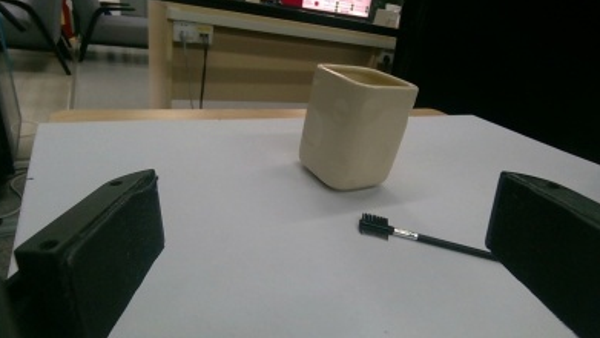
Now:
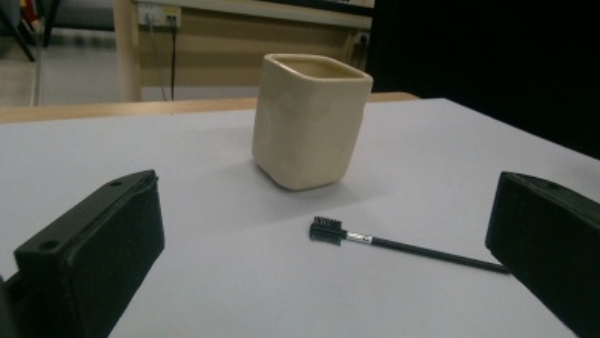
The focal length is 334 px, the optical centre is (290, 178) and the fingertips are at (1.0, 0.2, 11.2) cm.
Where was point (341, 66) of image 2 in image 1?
[386, 77]
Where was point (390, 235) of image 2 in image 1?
[433, 233]
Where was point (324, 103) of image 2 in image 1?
[375, 109]
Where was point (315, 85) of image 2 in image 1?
[368, 91]
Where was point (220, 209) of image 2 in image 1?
[273, 204]
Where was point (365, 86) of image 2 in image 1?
[412, 94]
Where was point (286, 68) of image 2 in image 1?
[340, 75]
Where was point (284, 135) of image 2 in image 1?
[335, 138]
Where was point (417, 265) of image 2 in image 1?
[460, 261]
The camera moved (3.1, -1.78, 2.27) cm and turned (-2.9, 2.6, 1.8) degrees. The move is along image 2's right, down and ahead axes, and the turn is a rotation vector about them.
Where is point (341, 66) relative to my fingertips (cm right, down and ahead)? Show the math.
Same point in image 1: (386, 77)
Lens distortion: small
Without the rotation = (386, 77) rotated by (2.9, -2.6, -1.8) degrees = (368, 57)
Parallax in x = 368 - 341 = 27 px
Pixels from centre = 368 - 290 = 78 px
Depth = (focal length * move right - pixels from centre * move ahead) / parallax = (334 * 3.1 - 78 * 2.27) / 27 = (1035.4 - 177.06) / 27 = 858.34 / 27 = 31.8 cm
Right of the camera = (x - centre x) * depth / focal length = (341 - 290) * 31.8 / 334 = 4.9 cm
Down from the camera = (y - centre y) * depth / focal length = (66 - 178) * 31.8 / 334 = -10.7 cm
Offset = (right, down, depth) - fingertips = (4.9, -10.7, 31.8) - (1.0, 0.2, 11.2) = (3.9, -10.9, 20.6) cm
Would closing now pinch that exact spot? no
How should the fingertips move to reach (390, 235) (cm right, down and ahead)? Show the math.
Same point in image 1: (433, 233)
Lens distortion: small
Without the rotation = (433, 233) rotated by (2.9, -2.6, -1.8) degrees = (416, 211)
Parallax in x = 416 - 390 = 26 px
Pixels from centre = 416 - 290 = 126 px
Depth = (focal length * move right - pixels from centre * move ahead) / parallax = (334 * 3.1 - 126 * 2.27) / 26 = (1035.4 - 286.02) / 26 = 749.38 / 26 = 28.8 cm
Right of the camera = (x - centre x) * depth / focal length = (390 - 290) * 28.8 / 334 = 8.6 cm
Down from the camera = (y - centre y) * depth / focal length = (235 - 178) * 28.8 / 334 = 4.9 cm
Offset = (right, down, depth) - fingertips = (8.6, 4.9, 28.8) - (1.0, 0.2, 11.2) = (7.6, 4.7, 17.6) cm
Would closing now pinch that exact spot? no
